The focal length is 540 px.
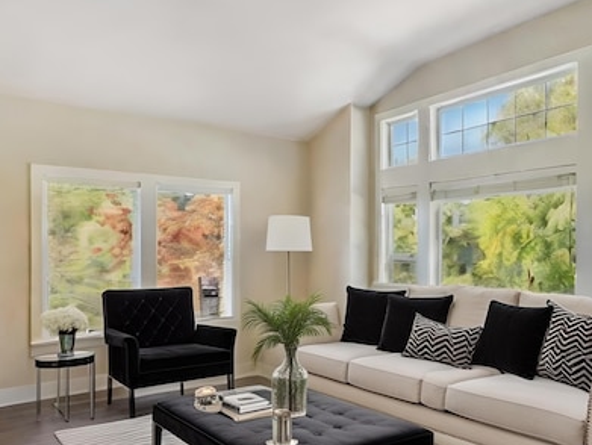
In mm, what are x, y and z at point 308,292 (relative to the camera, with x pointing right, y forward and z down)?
(140, 5869, 779)

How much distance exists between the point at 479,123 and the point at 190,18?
2377mm

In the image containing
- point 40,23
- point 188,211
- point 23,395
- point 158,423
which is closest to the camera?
point 158,423

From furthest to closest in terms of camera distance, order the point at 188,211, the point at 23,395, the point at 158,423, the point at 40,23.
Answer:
1. the point at 188,211
2. the point at 23,395
3. the point at 40,23
4. the point at 158,423

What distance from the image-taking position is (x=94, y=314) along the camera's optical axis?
481cm

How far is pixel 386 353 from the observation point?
388cm

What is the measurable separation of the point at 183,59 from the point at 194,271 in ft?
6.57

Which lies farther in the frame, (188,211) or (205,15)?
(188,211)

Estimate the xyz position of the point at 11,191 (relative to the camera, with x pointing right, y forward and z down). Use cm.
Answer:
(-226, 448, -24)

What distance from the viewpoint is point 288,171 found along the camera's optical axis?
587cm

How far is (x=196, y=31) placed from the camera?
158 inches

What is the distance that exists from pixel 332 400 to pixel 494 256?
6.70ft

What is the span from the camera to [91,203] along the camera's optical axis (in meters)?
4.84

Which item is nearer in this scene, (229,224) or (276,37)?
(276,37)

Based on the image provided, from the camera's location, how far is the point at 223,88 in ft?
15.8

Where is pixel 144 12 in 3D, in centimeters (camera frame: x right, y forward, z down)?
(-100, 376, -138)

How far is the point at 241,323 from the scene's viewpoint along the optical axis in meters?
5.44

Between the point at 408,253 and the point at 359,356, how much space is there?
1.50 metres

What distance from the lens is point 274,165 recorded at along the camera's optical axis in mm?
5786

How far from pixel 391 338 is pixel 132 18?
9.40 ft

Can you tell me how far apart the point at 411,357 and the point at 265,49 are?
2.59 meters

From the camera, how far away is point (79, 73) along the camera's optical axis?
14.2 ft

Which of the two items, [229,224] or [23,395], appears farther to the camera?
[229,224]
